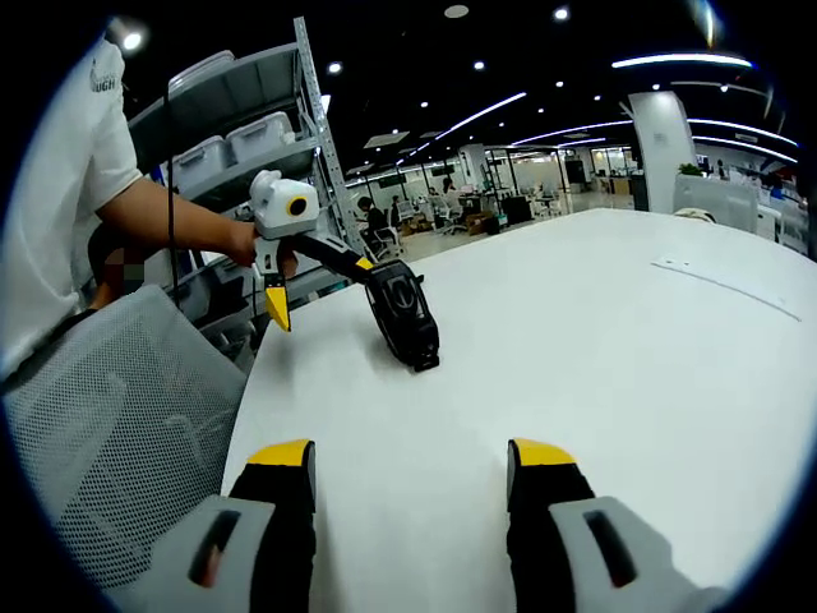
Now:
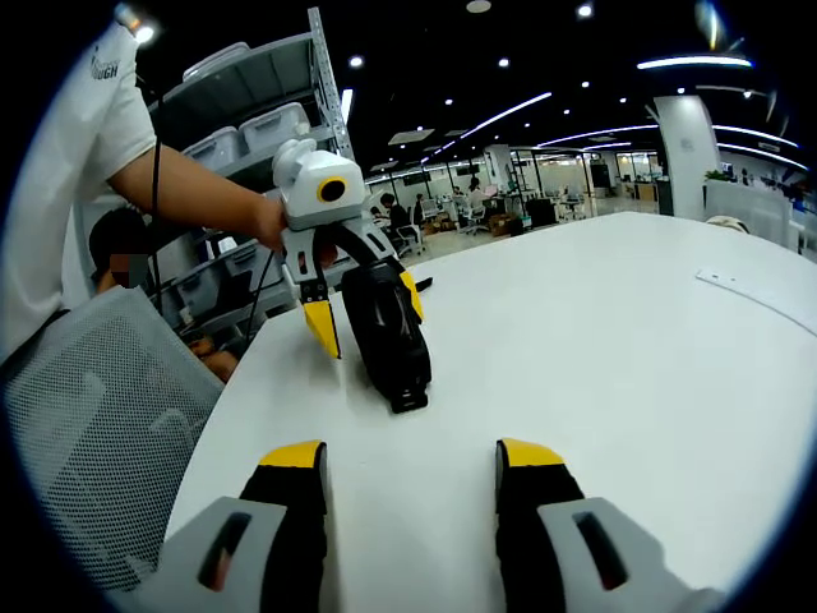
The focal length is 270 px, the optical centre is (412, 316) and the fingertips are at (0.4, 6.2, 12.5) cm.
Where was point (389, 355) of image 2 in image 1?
[407, 332]
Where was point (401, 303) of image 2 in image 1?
[416, 290]
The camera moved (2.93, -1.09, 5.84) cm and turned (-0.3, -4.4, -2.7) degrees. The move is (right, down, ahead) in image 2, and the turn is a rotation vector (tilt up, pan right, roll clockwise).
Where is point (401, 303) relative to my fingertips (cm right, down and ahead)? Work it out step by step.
Same point in image 1: (416, 290)
Lens distortion: small
With the camera's turn undone = (416, 290) rotated by (0.3, 4.4, 2.7) degrees = (438, 289)
Parallax in x = 438 − 401 = 37 px
Pixels from centre = 438 − 412 = 26 px
Depth = (focal length × move right − pixels from centre × move ahead) / parallax = (270 × 2.93 − 26 × 5.84) / 37 = (791.1 − 151.84) / 37 = 639.26 / 37 = 17.3 cm
Right of the camera = (x − centre x) × depth / focal length = (401 − 412) × 17.3 / 270 = -0.7 cm
Down from the camera = (y − centre y) × depth / focal length = (303 − 316) × 17.3 / 270 = -0.8 cm
Offset = (right, down, depth) − fingertips = (-0.7, -0.8, 17.3) − (0.4, 6.2, 12.5) = (-1.1, -7.0, 4.8) cm
Between the fingers? no
